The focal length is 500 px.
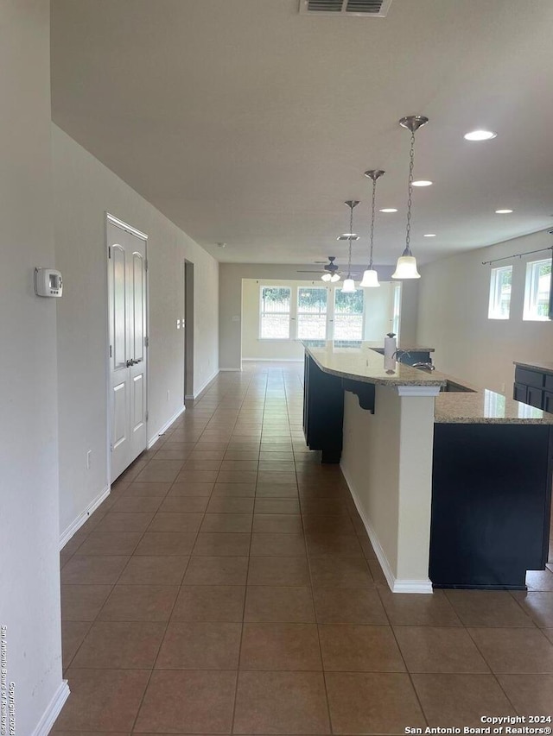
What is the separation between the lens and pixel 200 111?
2498 millimetres

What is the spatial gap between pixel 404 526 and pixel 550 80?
210 cm

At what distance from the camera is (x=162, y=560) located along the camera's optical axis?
272 centimetres

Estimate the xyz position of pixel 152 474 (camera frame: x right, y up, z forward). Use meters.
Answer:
(-1.03, -0.88, 4.14)

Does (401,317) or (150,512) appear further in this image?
(401,317)

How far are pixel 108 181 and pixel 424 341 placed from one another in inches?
312

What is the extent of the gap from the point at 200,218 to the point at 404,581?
4.28 metres

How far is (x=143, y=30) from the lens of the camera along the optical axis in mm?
1806

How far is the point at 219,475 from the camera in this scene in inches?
162

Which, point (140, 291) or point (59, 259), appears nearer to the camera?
point (59, 259)

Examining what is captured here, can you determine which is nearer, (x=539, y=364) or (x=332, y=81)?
(x=332, y=81)

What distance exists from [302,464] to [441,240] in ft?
13.4

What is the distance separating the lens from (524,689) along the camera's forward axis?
5.85 feet

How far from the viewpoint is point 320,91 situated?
2275 millimetres

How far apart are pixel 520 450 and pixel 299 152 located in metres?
2.16

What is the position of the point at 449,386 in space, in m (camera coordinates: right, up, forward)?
(1.27, -0.13, 3.64)

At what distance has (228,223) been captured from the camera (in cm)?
568

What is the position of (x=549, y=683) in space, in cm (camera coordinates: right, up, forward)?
(100, -115, 182)

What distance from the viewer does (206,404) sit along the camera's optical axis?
7242mm

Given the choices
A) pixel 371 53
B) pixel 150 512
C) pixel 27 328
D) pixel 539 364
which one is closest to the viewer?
pixel 27 328

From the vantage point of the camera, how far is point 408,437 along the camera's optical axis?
238 cm

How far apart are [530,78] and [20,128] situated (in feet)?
6.61

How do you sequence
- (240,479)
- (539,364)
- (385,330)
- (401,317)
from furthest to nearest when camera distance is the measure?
1. (385,330)
2. (401,317)
3. (539,364)
4. (240,479)
